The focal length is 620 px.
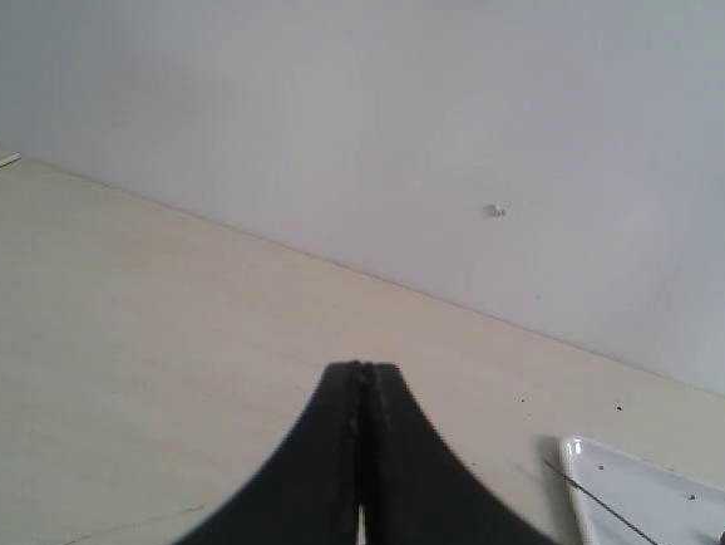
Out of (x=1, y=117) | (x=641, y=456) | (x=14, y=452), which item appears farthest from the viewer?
(x=1, y=117)

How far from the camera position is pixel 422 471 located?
8.0 cm

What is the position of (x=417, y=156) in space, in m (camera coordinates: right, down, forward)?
(0.058, -0.123, 0.650)

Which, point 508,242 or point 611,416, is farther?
point 508,242

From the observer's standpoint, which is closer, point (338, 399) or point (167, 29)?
point (338, 399)

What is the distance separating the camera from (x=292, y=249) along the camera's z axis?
0.713m

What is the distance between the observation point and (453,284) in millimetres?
721

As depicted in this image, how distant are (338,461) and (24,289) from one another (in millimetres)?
477

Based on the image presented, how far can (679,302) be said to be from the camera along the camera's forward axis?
71.1cm

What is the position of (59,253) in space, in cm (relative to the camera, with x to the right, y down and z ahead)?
(-26.5, -1.7, 54.4)

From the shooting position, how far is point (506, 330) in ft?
2.352

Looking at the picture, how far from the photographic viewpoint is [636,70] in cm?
59.6

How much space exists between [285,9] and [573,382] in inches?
18.84

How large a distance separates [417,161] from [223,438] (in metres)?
0.361

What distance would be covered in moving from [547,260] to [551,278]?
0.023 m

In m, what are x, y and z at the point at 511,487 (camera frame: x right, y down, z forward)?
(0.111, 0.160, 0.473)

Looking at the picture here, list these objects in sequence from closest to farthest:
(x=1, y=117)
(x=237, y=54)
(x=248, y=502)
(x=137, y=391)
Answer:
(x=248, y=502), (x=137, y=391), (x=237, y=54), (x=1, y=117)

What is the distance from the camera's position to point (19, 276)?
49.6cm

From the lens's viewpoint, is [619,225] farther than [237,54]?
Yes

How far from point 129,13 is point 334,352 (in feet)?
1.270

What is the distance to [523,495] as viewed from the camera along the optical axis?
470mm

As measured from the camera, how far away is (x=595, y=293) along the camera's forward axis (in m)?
0.714

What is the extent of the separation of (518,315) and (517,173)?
177 millimetres
